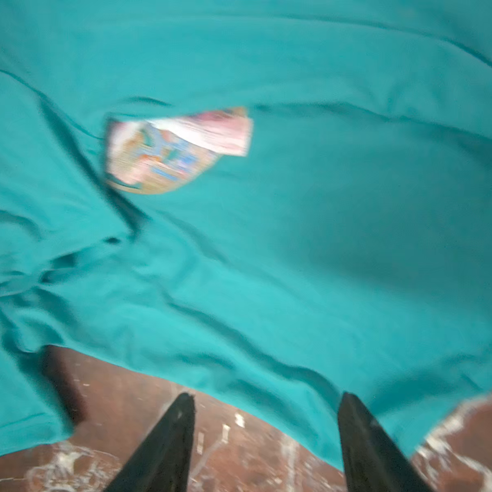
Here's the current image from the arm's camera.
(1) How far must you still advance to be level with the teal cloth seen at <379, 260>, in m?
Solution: ~0.089 m
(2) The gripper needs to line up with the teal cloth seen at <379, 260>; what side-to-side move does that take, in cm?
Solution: Right 7.4 cm
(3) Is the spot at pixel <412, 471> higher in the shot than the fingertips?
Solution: No
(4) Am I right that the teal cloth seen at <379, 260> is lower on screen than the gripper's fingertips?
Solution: No
